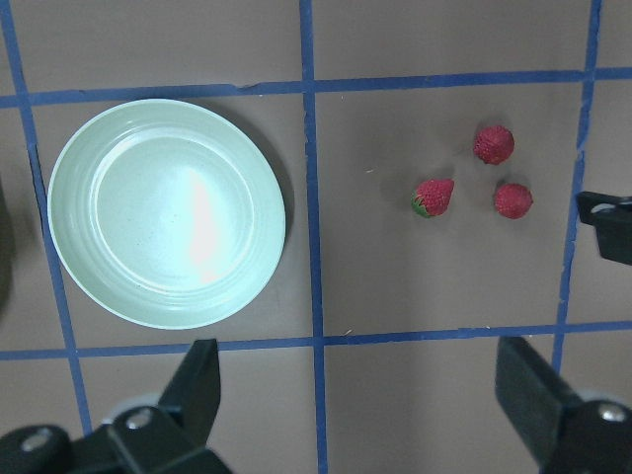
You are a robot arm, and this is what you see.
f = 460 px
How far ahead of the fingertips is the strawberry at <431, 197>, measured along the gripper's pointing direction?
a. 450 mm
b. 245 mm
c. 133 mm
b.

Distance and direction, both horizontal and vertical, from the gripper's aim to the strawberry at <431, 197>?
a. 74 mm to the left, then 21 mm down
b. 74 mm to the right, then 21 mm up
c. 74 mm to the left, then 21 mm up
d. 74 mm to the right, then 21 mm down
b.

